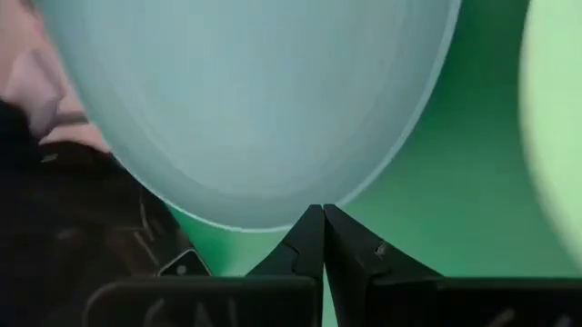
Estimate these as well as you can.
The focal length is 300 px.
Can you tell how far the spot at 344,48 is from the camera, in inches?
5.7 in
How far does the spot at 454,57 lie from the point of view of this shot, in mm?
124 mm
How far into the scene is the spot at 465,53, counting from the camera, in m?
0.121 m
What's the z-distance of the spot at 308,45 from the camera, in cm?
15.4 cm
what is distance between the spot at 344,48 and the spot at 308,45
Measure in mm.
20 mm
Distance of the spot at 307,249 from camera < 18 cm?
yes
